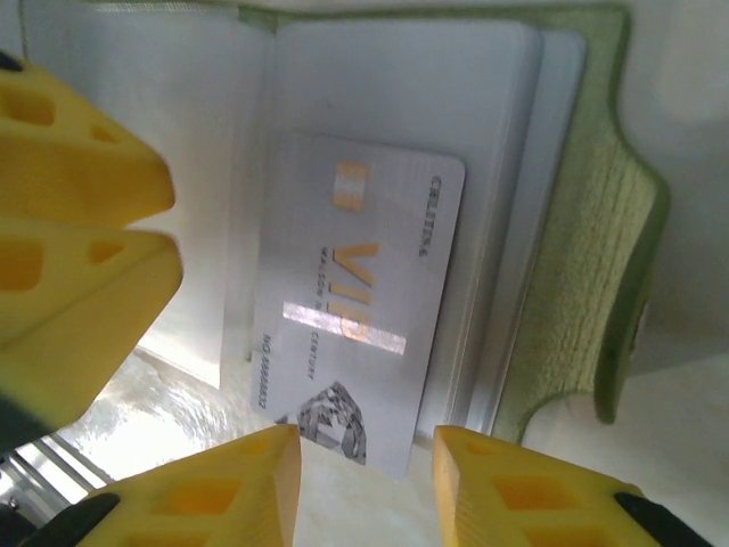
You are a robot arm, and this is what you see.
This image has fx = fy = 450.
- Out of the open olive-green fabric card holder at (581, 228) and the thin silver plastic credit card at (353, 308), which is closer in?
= open olive-green fabric card holder
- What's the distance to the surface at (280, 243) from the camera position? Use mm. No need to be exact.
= 127
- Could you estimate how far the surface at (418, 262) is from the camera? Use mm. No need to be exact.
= 107
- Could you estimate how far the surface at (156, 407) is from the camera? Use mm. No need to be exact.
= 197
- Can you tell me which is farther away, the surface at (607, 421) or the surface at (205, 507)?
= surface at (607, 421)
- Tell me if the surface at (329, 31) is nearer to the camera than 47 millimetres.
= No.
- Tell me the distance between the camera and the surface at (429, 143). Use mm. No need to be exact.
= 101
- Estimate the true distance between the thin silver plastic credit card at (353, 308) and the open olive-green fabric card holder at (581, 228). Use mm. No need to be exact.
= 57
